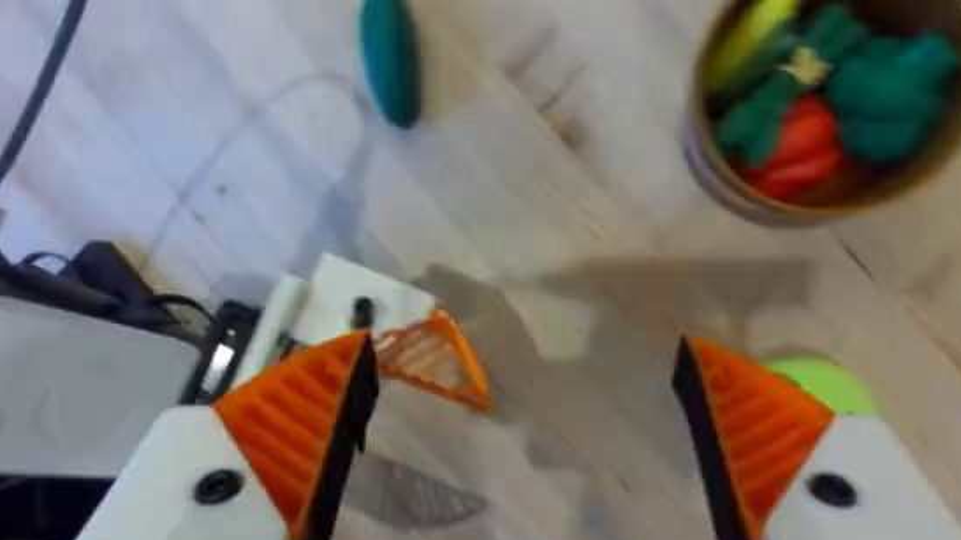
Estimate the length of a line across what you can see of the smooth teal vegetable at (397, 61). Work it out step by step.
Actual size ≈ 3.3 cm
Endpoints: (367, 66), (418, 59)
Size in the image = √((418 - 367)² + (66 - 59)²) = 51 px
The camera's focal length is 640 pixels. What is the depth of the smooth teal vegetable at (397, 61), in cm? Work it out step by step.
Distance from the camera = focal length × actual size / size in the image = 640 × 3.3 / 51 = 41.4 cm
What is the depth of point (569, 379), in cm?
43.6
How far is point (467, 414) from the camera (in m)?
0.446
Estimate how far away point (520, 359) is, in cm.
43.9
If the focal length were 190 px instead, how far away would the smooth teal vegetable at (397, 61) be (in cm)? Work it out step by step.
Distance from the camera = focal length × actual size / size in the image = 190 × 3.3 / 51 = 12.3 cm
